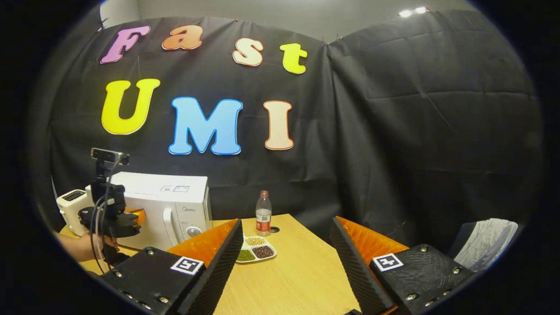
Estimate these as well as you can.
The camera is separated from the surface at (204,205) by 43.2cm.
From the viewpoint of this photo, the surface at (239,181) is 80.3cm away.
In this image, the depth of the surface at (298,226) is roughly 71.2cm.
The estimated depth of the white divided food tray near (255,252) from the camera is 48.4cm.
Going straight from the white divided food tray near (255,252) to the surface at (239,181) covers 40.2cm.
